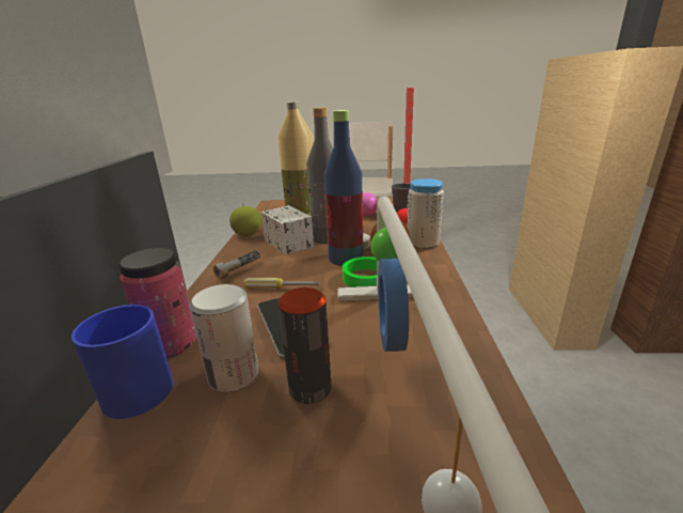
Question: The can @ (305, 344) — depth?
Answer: 0.405 m

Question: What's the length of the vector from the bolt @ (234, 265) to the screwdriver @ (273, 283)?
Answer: 0.119 m

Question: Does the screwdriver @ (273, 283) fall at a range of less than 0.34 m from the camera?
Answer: no

